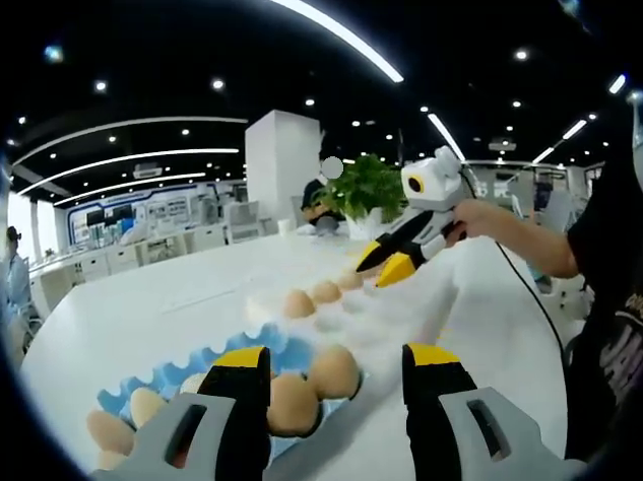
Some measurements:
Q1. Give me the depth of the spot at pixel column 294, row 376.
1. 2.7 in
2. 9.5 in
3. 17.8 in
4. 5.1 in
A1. 4

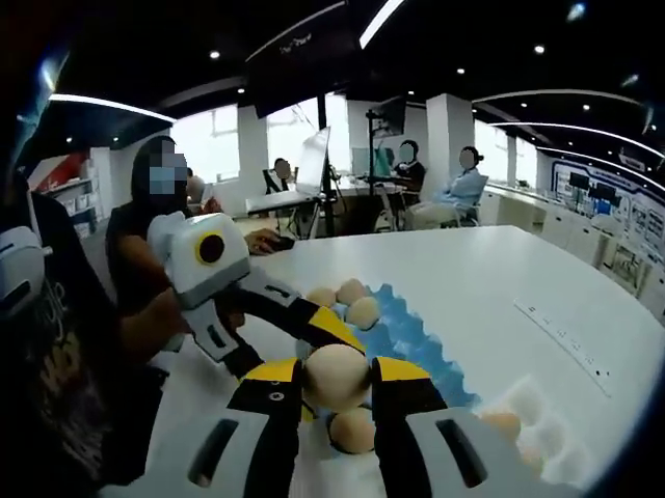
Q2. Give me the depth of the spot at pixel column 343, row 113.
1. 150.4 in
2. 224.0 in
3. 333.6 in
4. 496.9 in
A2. 1

